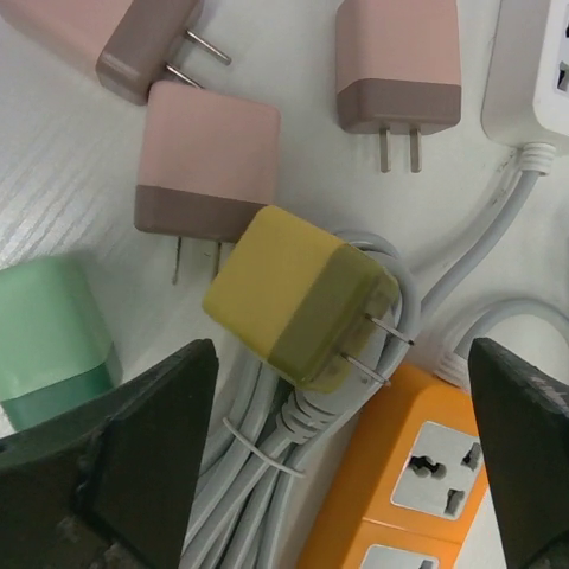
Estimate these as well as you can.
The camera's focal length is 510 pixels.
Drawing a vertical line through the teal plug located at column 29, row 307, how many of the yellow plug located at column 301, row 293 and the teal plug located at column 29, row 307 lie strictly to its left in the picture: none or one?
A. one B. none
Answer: B.
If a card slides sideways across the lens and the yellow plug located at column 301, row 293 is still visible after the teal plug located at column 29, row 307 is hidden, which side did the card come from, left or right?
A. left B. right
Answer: A.
